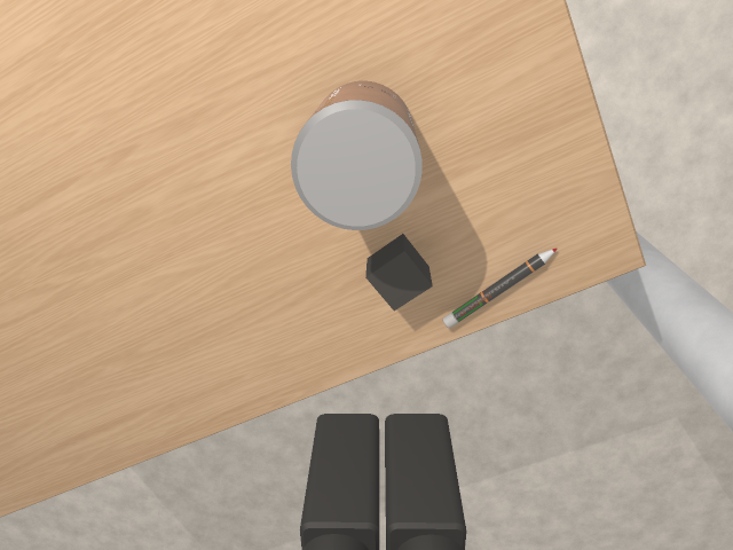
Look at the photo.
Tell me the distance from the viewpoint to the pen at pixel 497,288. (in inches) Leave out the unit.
17.1

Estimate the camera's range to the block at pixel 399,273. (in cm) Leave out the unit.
40.0

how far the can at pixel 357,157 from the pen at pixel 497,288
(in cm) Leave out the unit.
19.7

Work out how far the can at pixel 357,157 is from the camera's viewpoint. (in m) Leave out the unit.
0.290

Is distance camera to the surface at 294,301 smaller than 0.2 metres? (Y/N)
N.

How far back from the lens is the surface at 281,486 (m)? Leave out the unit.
1.718

